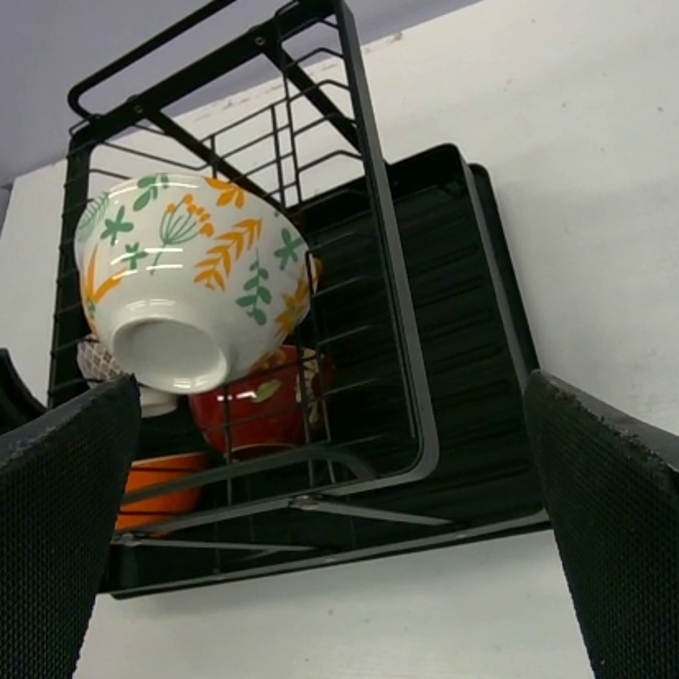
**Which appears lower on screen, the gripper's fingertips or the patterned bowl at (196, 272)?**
The gripper's fingertips are lower in the image.

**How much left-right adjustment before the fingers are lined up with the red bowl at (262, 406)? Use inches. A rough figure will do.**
Something like 2in to the left.

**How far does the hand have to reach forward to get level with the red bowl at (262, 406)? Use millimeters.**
That'd be 150mm.

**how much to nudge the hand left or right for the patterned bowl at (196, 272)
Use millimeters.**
It comes to 57mm to the left.

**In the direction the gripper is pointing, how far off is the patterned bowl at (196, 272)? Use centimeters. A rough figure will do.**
The patterned bowl at (196, 272) is 9cm ahead.

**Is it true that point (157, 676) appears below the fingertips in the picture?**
Yes.

